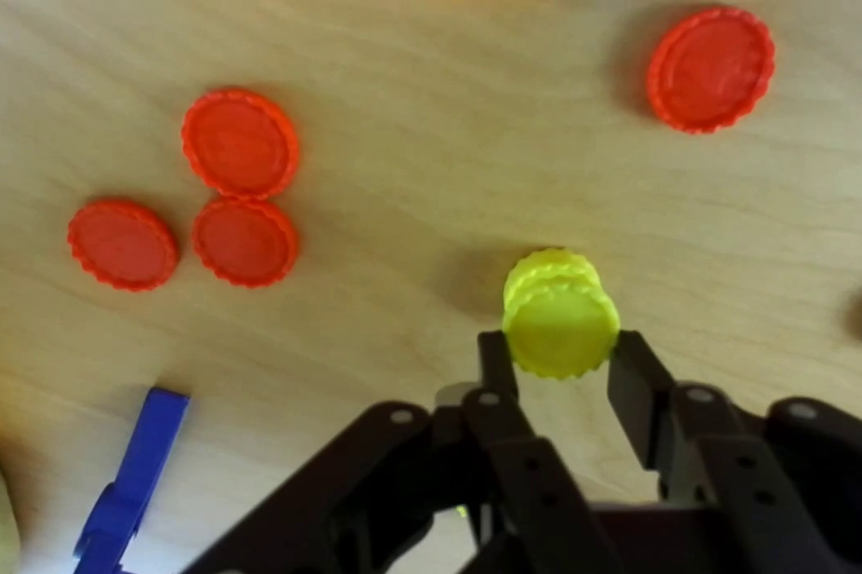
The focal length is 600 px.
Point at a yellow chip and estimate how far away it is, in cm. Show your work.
Location: (562, 337)
Endpoints: (503, 333), (608, 295)
Span in the image = sqrt((608 - 503)^2 + (333 - 295)^2) = 112 px
Real span ≈ 2.9 cm
Distance from the camera = focal length * real span / span in the image = 600 * 2.9 / 112 = 15.5 cm
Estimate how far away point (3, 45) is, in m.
0.160
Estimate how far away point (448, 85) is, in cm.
16.5
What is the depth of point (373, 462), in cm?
10.4
